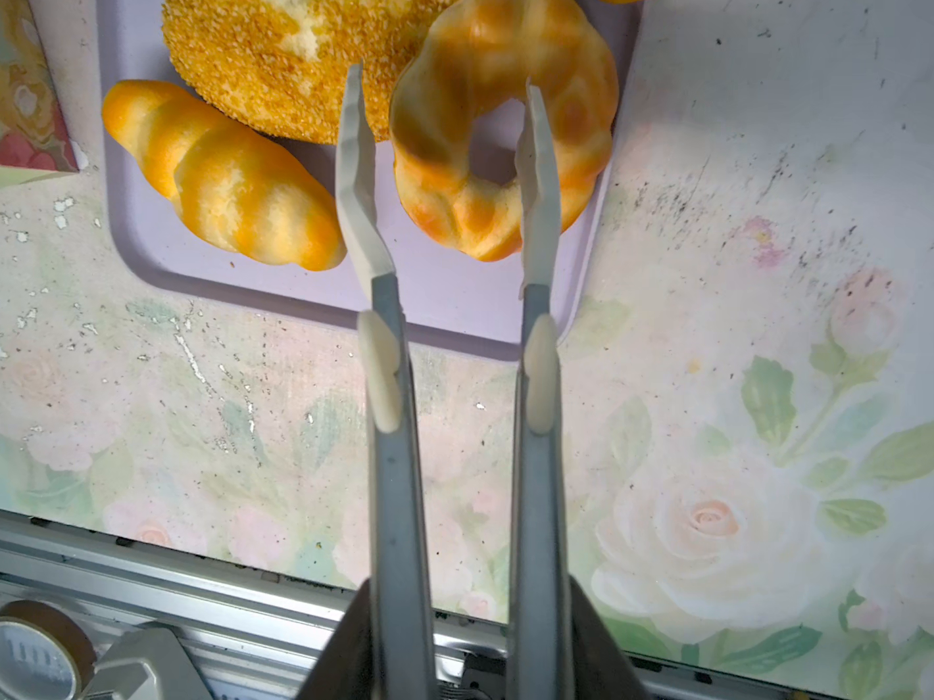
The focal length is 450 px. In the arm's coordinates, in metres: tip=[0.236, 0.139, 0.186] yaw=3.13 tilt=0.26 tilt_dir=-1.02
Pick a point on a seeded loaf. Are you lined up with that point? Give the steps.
Seeded loaf: at (272, 56)
Where the gripper would land: (498, 364)
Error right in the image ≈ -0.094 m
Error up in the image ≈ 0.135 m
Image right, in the arm's axes = (cos(yaw), sin(yaw)) = (cos(3.13), sin(3.13)) = (-1.000, 0.012)
Image up, in the arm's axes = (-sin(yaw), cos(yaw)) = (-0.012, -1.000)
Move = error right · image right + error up · image up = -0.094 · (-1.000, 0.012) + 0.135 · (-0.012, -1.000) = (0.092, -0.136) m
New position = tip + move = (0.236, 0.139) + (0.092, -0.136) = (0.328, 0.003) m
Distance to move = √(0.092² + (-0.136)²) = 0.164 m
Lined up (within 0.02 m)? 0.164 ≥ 0.02, so no
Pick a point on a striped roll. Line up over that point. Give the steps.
Striped roll: at (225, 177)
Where the gripper would land: (498, 364)
Error right in the image ≈ -0.127 m
Error up in the image ≈ 0.092 m
Image right, in the arm's axes = (cos(yaw), sin(yaw)) = (cos(3.13), sin(3.13)) = (-1.000, 0.012)
Image up, in the arm's axes = (-sin(yaw), cos(yaw)) = (-0.012, -1.000)
Move = error right · image right + error up · image up = -0.127 · (-1.000, 0.012) + 0.092 · (-0.012, -1.000) = (0.126, -0.094) m
New position = tip + move = (0.236, 0.139) + (0.126, -0.094) = (0.362, 0.045) m
Distance to move = √(0.126² + (-0.094)²) = 0.157 m
Lined up to begin with (within 0.02 m)? 0.157 ≥ 0.02, so no
